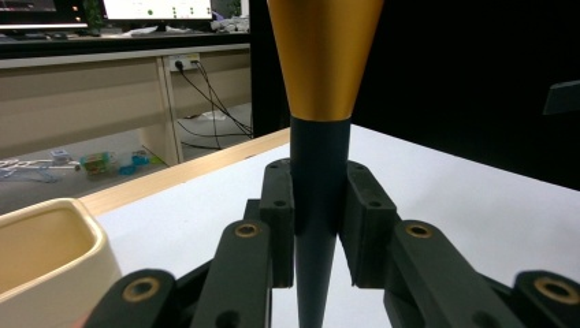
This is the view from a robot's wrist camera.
Depth order question: does point (179, 161) come after point (471, 197) going away from the camera? Answer yes or no.
Yes.
Distance from camera: which is greater, point (145, 252) or point (435, 133)?
Point (435, 133).
How far back from the lens is point (80, 75)? Report lengths in millimetres. A rough figure will do.
1267 mm.
Estimate how far point (323, 100) lies from point (179, 161) in the physical scene. Report lengths in millimetres. A rough figure will do.
1785 mm.
Which sits in front relative to the camera, point (323, 100) or point (491, 197)?
Point (323, 100).
Distance, point (80, 75) to point (491, 197)? Report lengths in millimetres. A rough figure will do.
1522 mm.
